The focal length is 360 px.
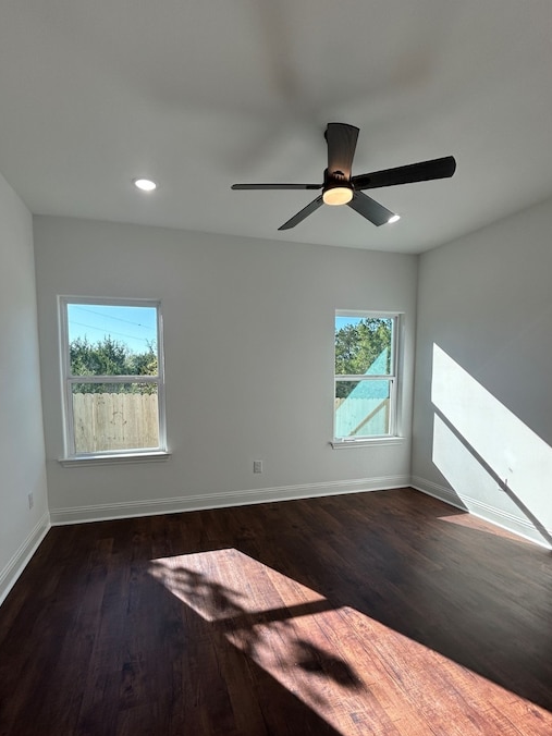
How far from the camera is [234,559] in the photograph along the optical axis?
2533 mm

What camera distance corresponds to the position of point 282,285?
151 inches

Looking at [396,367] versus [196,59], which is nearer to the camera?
[196,59]

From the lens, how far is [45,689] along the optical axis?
4.65 ft

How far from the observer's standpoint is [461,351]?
369cm

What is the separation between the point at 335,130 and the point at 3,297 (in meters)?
2.31

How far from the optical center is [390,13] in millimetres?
1503

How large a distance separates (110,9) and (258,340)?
2549 mm

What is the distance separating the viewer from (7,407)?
236 cm

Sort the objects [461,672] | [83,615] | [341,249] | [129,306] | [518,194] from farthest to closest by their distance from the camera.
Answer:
[341,249] → [129,306] → [518,194] → [83,615] → [461,672]

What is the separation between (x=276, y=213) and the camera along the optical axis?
10.5 ft

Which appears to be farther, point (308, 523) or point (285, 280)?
point (285, 280)

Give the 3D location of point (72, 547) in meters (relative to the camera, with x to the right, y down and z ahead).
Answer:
(-1.63, 1.45, 2.70)

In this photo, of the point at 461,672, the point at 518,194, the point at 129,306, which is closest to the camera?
the point at 461,672

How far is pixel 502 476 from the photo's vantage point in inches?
125

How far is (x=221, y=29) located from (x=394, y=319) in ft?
11.1

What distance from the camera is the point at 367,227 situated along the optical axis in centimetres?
346

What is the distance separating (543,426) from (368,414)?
1.75 m

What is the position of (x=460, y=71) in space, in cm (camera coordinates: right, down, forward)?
(81, -129, 175)

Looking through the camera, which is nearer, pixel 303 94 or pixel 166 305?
pixel 303 94

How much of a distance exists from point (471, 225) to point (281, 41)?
8.56 ft

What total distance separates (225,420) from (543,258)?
120 inches

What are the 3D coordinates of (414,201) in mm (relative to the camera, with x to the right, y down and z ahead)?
(1085, -1280, 3004)
